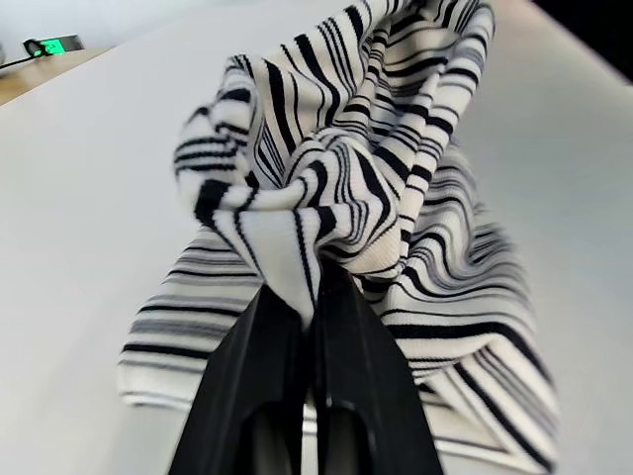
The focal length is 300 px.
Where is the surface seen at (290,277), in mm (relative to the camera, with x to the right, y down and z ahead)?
(-6, 5, 63)

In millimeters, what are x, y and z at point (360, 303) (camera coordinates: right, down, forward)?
(9, 11, 66)

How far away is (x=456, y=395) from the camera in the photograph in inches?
3.47

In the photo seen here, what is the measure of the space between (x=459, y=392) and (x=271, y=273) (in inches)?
2.67

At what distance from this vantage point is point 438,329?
0.093 meters

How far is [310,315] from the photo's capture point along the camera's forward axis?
0.211 ft

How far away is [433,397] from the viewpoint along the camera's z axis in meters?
0.090

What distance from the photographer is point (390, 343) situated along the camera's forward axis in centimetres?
6.1

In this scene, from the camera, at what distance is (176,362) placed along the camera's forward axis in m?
0.106

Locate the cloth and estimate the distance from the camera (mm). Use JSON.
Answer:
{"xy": [325, 188], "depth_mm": 76}

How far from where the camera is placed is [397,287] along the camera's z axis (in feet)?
0.321

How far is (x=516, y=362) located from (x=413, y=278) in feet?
0.122

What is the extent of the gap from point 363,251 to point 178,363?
0.077m

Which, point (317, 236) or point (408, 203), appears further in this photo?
point (408, 203)

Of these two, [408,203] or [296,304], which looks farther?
[408,203]

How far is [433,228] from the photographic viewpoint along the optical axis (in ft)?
0.368
